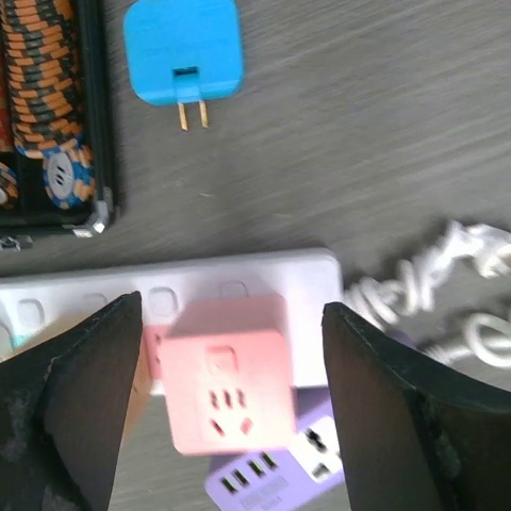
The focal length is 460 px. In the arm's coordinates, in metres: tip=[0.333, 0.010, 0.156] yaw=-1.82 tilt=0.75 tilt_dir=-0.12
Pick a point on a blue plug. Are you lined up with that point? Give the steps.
Blue plug: pixel (182, 32)
Where the gripper would land if lowered straight down: (257, 259)
Gap right in the image ~ -0.044 m
Gap up in the image ~ 0.126 m
Image right, in the arm's axes = (cos(yaw), sin(yaw)) = (cos(-1.82), sin(-1.82)) = (-0.247, -0.969)
Image up, in the arm's axes = (-sin(yaw), cos(yaw)) = (0.969, -0.247)
Move = gap right * image right + gap up * image up = -0.044 * (-0.247, -0.969) + 0.126 * (0.969, -0.247) = (0.133, 0.012) m
Goal = tip + move = (0.333, 0.010) + (0.133, 0.012) = (0.466, 0.022) m
Distance to move = sqrt(0.133**2 + 0.012**2) = 0.134 m
Lined up (within 0.02 m)? 0.134 >= 0.02, so no
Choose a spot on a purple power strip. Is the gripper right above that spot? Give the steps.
Purple power strip: pixel (261, 481)
Where the gripper would land if lowered straight down: (257, 259)
Gap right in the image ~ 0.003 m
Gap up in the image ~ -0.141 m
Image right, in the arm's axes = (cos(yaw), sin(yaw)) = (cos(-1.82), sin(-1.82)) = (-0.247, -0.969)
Image up, in the arm's axes = (-sin(yaw), cos(yaw)) = (0.969, -0.247)
Move = gap right * image right + gap up * image up = 0.003 * (-0.247, -0.969) + (-0.141) * (0.969, -0.247) = (-0.137, 0.032) m
Goal = tip + move = (0.333, 0.010) + (-0.137, 0.032) = (0.196, 0.042) m
Distance to move = sqrt((-0.137)**2 + 0.032**2) = 0.141 m
Lined up (within 0.02 m)? 0.141 >= 0.02, so no
